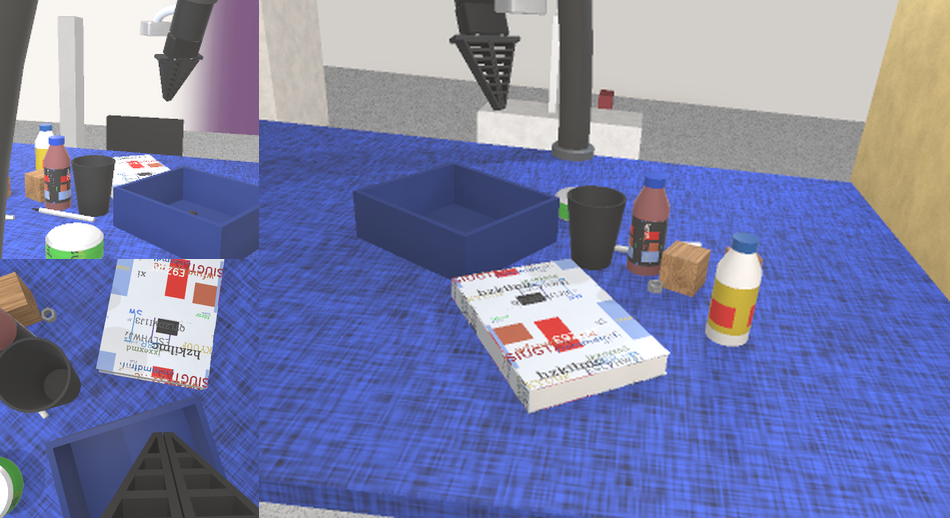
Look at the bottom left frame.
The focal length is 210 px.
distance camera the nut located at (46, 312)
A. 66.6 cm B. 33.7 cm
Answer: B.
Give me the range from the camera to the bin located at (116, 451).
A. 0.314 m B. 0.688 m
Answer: A.
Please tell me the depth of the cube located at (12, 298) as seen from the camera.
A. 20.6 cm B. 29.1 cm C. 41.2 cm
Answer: B.
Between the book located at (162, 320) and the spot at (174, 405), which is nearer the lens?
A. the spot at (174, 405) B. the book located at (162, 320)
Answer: A.
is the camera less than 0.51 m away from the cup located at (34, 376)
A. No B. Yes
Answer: B.
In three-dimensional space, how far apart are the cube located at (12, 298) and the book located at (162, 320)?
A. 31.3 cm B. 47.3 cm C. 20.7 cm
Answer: C.
